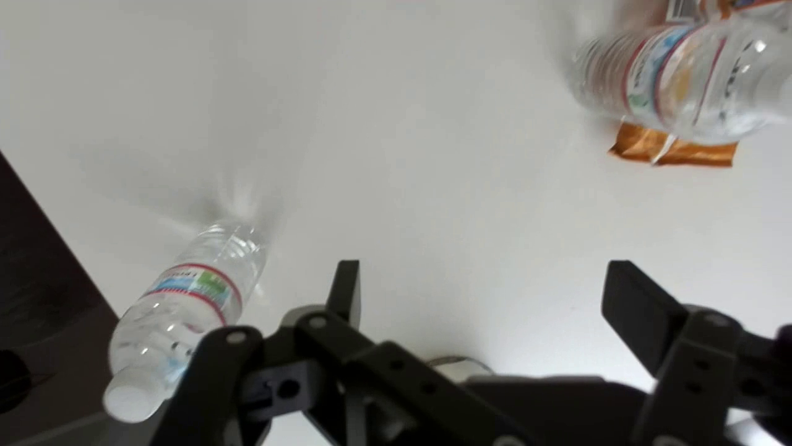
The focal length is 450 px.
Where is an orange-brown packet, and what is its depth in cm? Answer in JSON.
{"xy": [639, 144], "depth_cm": 37.8}
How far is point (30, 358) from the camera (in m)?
1.359
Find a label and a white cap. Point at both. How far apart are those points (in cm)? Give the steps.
Label: pixel (196, 280), depth: about 29.9 cm
White cap: pixel (136, 395), depth: about 24.4 cm
Offset across the image: about 5.5 cm
Depth offset = 29.9 - 24.4 = 5.5 cm
Distance = sqrt(offset across the image^2 + depth offset^2) = sqrt(5.5^2 + 5.5^2) = 7.8 cm
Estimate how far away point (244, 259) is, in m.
0.362
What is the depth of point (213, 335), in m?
0.107
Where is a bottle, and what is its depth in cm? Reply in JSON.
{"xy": [190, 304], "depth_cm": 28.1}
